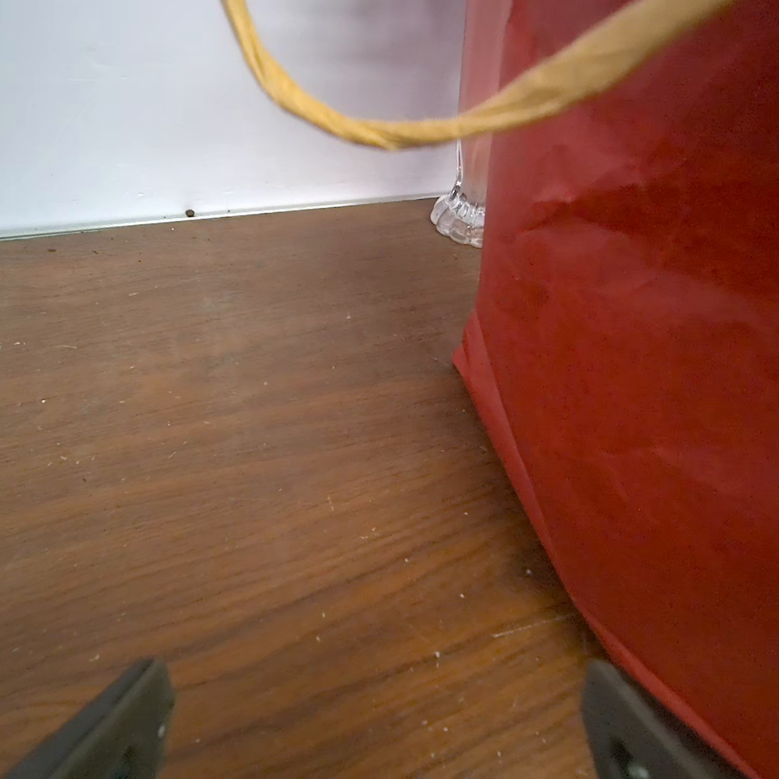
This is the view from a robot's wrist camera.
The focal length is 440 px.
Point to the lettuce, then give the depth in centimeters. not in this picture
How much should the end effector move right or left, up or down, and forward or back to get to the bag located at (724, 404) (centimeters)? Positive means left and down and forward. (-9.3, -3.8, 4.0)
